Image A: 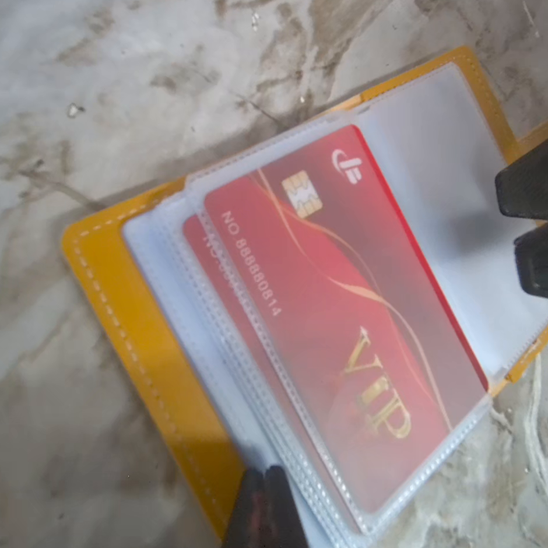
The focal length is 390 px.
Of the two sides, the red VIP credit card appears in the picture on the right.
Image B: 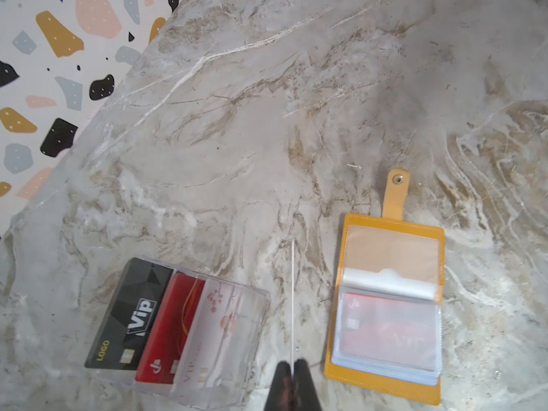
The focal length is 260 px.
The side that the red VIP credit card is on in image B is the left.
